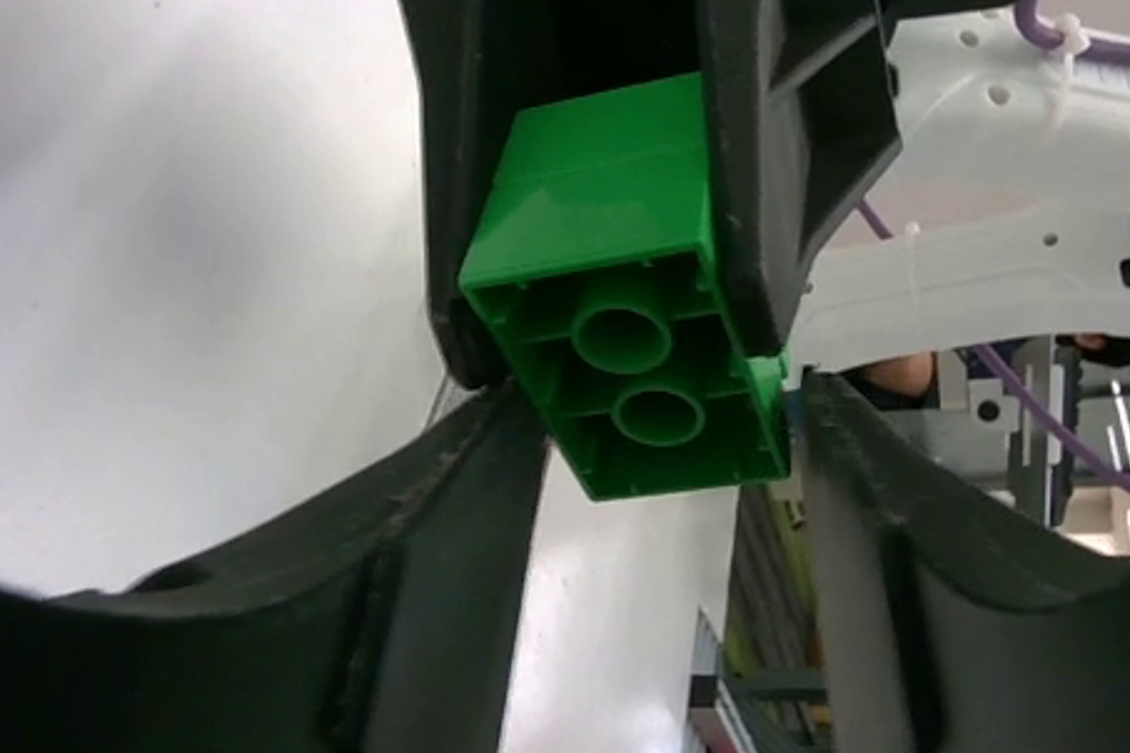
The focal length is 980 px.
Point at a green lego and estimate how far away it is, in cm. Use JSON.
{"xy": [592, 260], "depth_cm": 11.5}
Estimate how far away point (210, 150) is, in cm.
36.2
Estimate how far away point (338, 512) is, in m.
0.090
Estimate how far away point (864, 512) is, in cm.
8.9
